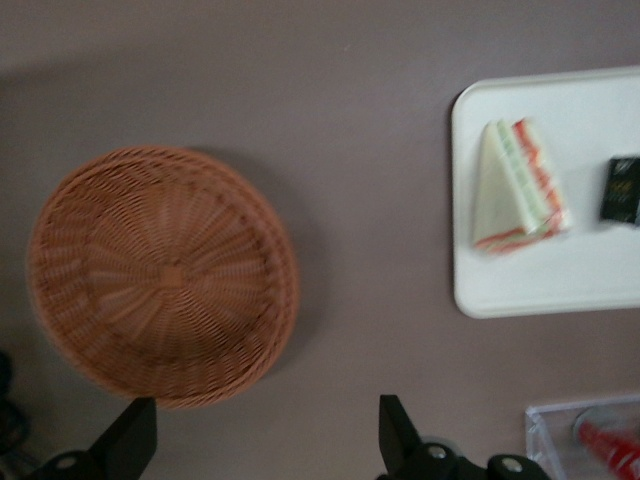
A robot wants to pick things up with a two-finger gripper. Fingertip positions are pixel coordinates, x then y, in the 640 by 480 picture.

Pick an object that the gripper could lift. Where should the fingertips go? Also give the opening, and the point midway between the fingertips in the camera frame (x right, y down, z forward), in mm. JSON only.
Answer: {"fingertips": [[486, 153], [555, 164]], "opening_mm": 76, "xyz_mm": [212, -92, 414]}

